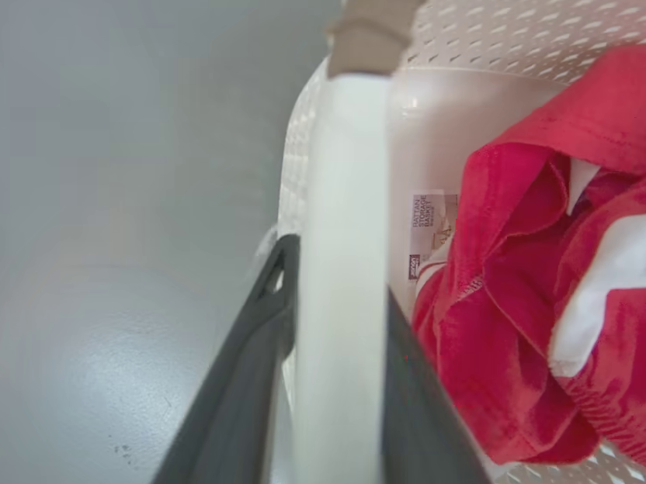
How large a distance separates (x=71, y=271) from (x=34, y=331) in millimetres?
35

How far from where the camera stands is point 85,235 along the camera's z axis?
0.581ft

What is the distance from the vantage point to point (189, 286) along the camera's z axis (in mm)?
191

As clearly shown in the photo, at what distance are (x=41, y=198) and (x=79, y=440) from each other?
4.95 inches

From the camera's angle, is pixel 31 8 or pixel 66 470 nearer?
pixel 31 8

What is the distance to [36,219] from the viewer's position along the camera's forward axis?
0.558 ft

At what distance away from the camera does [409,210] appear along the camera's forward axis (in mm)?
179

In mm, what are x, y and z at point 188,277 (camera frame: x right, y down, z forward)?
(-68, 18, 190)

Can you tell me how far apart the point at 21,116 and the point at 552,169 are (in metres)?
0.229

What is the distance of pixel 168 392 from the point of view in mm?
199

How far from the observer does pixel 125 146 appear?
0.175 meters

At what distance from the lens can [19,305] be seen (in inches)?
6.84

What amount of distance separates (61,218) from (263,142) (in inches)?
4.04

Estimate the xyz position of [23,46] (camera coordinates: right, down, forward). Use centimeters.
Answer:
(-13.1, -8.6, 15.4)

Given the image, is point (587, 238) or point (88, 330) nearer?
point (587, 238)

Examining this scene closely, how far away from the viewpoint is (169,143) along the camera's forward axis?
0.180 meters

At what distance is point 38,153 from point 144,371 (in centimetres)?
11.8

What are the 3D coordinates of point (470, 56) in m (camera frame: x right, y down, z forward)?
(0.066, -0.083, 0.167)

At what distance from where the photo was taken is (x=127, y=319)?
0.187 metres

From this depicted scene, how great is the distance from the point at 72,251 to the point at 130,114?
7.1cm

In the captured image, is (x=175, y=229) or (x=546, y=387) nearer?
(x=546, y=387)
